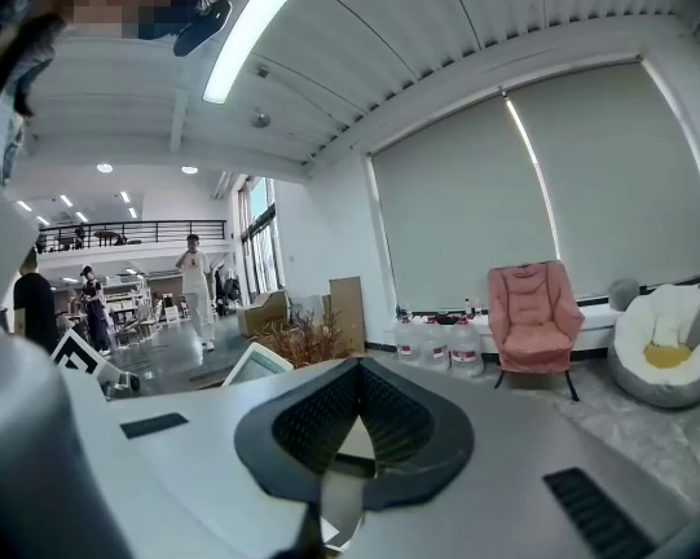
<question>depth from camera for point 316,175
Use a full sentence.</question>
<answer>Measured from the camera, point 316,175 is 111.3 inches away.</answer>
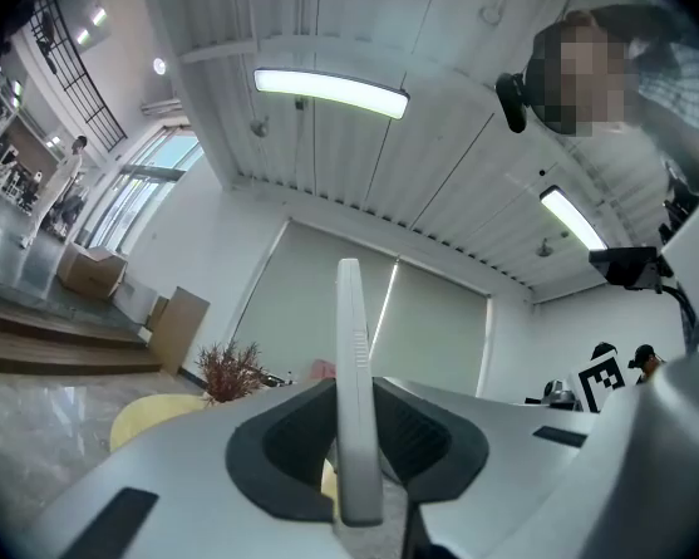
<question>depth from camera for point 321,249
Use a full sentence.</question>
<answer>Measured from the camera, point 321,249 is 104.9 inches away.</answer>
